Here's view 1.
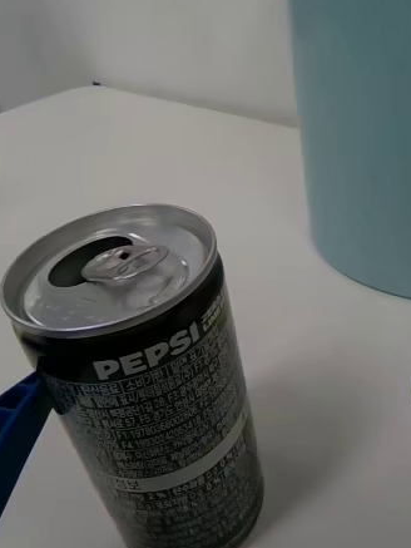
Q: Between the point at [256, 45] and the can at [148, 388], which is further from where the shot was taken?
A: The point at [256, 45] is the more distant one.
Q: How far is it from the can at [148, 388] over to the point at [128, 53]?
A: About 62 centimeters, straight-line.
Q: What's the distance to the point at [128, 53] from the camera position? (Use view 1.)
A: The point at [128, 53] sits about 64 centimeters away.
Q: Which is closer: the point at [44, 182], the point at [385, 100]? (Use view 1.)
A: The point at [385, 100] is nearer.
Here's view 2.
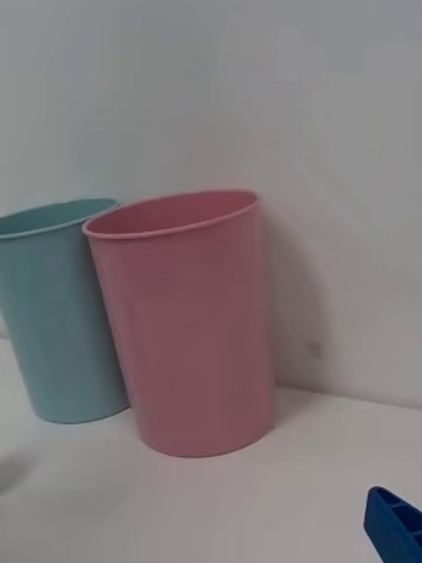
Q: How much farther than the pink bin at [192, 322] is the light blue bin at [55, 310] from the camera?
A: The light blue bin at [55, 310] is 9 centimeters farther back.
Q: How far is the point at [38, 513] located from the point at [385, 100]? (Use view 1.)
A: I'd say 21 centimeters.
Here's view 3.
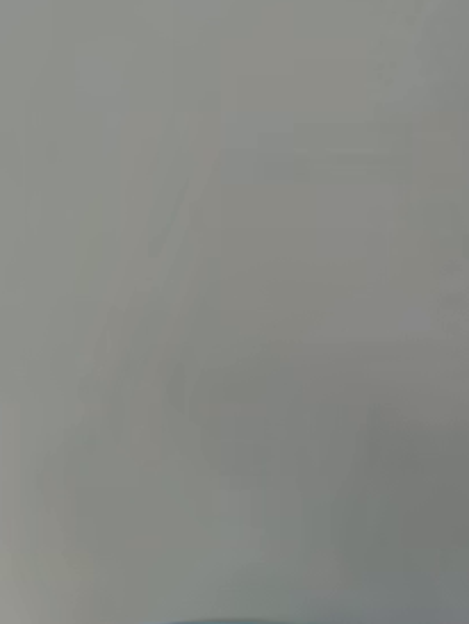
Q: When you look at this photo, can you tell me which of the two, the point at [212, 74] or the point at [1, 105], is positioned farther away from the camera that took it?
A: It's the point at [1, 105].
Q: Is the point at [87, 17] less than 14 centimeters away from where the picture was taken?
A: no
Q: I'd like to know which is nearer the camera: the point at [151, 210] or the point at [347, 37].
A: That would be the point at [347, 37].
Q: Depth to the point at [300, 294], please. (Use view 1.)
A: Approximately 26 centimeters.
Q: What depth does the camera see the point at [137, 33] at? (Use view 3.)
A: Somewhere near 21 centimeters.
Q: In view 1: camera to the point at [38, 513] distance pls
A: Estimated at 19 centimeters.
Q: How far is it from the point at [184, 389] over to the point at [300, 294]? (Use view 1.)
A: 15 centimeters
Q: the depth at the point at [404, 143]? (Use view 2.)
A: Somewhere near 50 centimeters.
